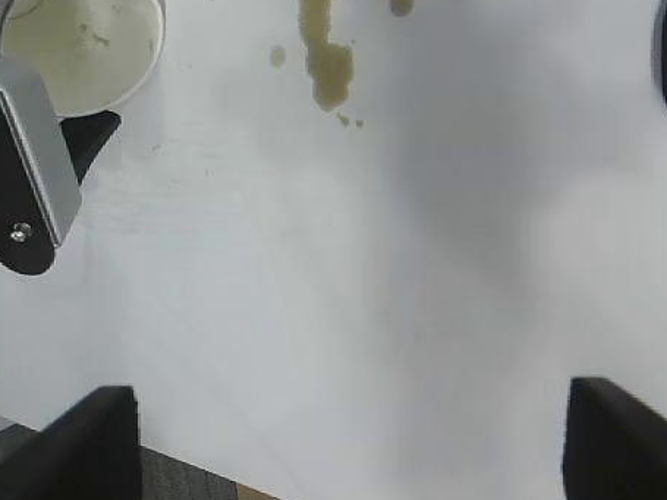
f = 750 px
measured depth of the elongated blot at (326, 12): 13.9 inches.
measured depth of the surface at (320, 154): 14.8 inches.
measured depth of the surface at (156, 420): 19.5 inches.
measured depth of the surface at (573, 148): 11.9 inches.
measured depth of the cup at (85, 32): 16.5 inches.
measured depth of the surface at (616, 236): 11.8 inches.
